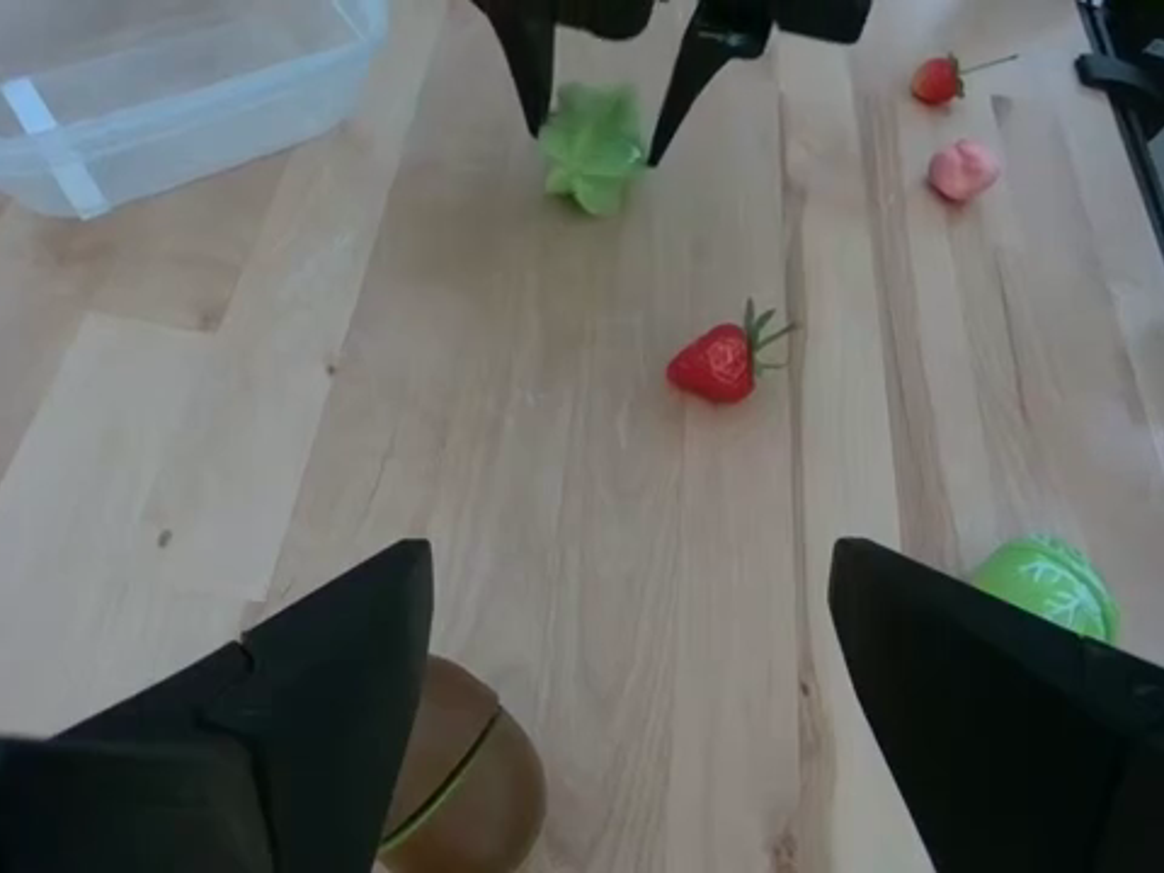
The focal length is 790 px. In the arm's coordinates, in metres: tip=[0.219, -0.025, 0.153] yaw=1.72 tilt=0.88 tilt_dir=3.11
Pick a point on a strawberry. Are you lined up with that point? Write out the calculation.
Strawberry: pixel (716, 367)
Spot straight below the gripper: (509, 731)
Error right in the picture ≈ 0.079 m
Error up in the picture ≈ 0.142 m
Picture right, in the arm's axes = (cos(yaw), sin(yaw)) = (cos(1.72), sin(1.72)) = (-0.149, 0.989)
Picture up, in the arm's axes = (-sin(yaw), cos(yaw)) = (-0.989, -0.149)
Move = error right × picture right + error up × picture up = 0.079 × (-0.149, 0.989) + 0.142 × (-0.989, -0.149) = (-0.152, 0.057) m
Goal = tip + move = (0.219, -0.025) + (-0.152, 0.057) = (0.067, 0.032) m
Length of the move = √((-0.152)² + 0.057²) = 0.162 m
Lined up (within 0.02 m)? 0.162 ≥ 0.02, so no
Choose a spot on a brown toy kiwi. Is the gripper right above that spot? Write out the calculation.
Brown toy kiwi: pixel (469, 801)
Spot straight below the gripper: (509, 731)
Error right in the picture ≈ -0.010 m
Error up in the picture ≈ -0.018 m
Picture right, in the arm's axes = (cos(yaw), sin(yaw)) = (cos(1.72), sin(1.72)) = (-0.149, 0.989)
Picture up, in the arm's axes = (-sin(yaw), cos(yaw)) = (-0.989, -0.149)
Move = error right × picture right + error up × picture up = -0.010 × (-0.149, 0.989) + (-0.018) × (-0.989, -0.149) = (0.019, -0.007) m
Goal = tip + move = (0.219, -0.025) + (0.019, -0.007) = (0.238, -0.032) m
Length of the move = √(0.019² + (-0.007)²) = 0.02025 m
Lined up (within 0.02 m)? 0.02025 ≥ 0.02, so no
